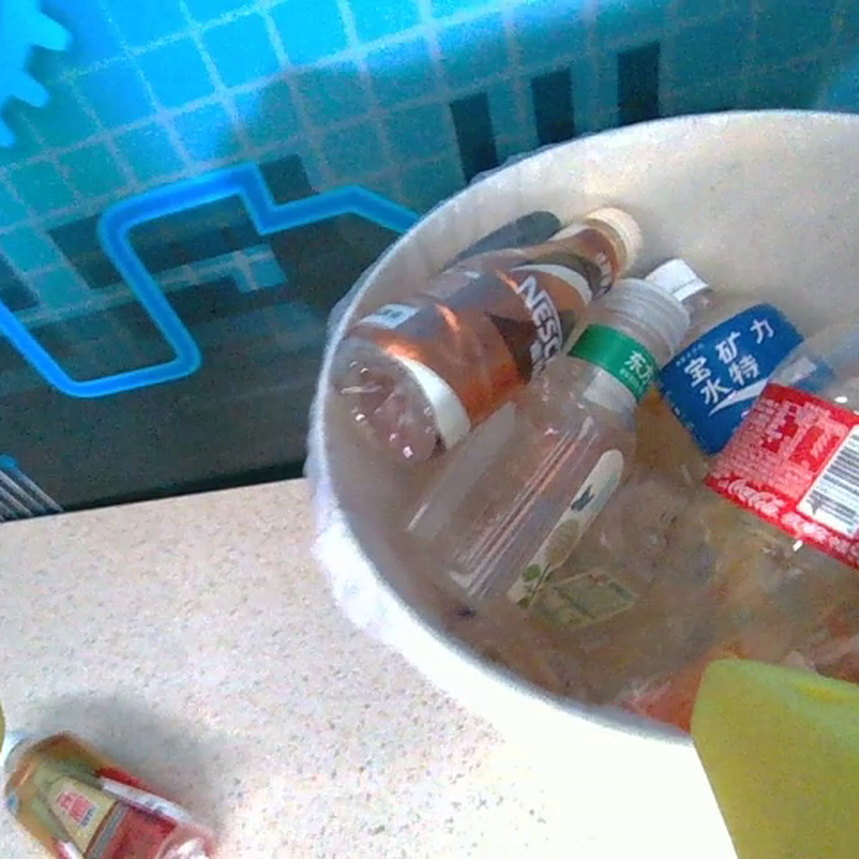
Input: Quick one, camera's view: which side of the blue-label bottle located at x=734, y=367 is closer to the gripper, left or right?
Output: left
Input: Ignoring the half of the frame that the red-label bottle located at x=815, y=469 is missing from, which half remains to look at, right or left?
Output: right
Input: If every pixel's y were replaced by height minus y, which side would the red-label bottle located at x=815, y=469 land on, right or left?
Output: right
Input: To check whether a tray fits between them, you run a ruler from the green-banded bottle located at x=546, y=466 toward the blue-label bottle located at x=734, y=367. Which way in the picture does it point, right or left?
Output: right
